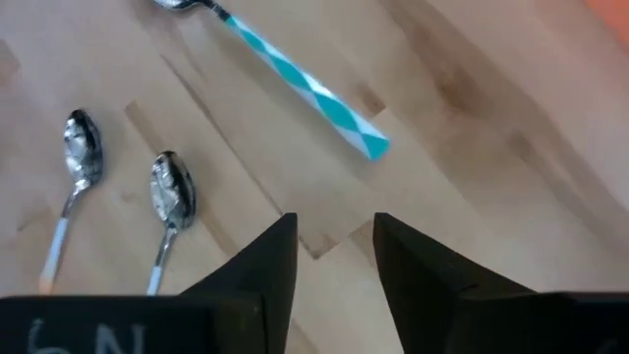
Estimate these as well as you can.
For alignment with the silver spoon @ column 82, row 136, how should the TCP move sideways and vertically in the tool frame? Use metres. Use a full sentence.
To aim the arm at the silver spoon @ column 82, row 136, jog it 0.15 m left and 0.01 m up.
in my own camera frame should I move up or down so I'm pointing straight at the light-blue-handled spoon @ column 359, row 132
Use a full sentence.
Aiming the end effector at the light-blue-handled spoon @ column 359, row 132 requires, in the camera image, a move up.
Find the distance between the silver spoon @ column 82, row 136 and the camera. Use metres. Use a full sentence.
The scene depth at the silver spoon @ column 82, row 136 is 0.19 m.
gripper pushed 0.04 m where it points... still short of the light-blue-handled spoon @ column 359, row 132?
Yes
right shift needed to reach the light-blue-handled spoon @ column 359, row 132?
Yes
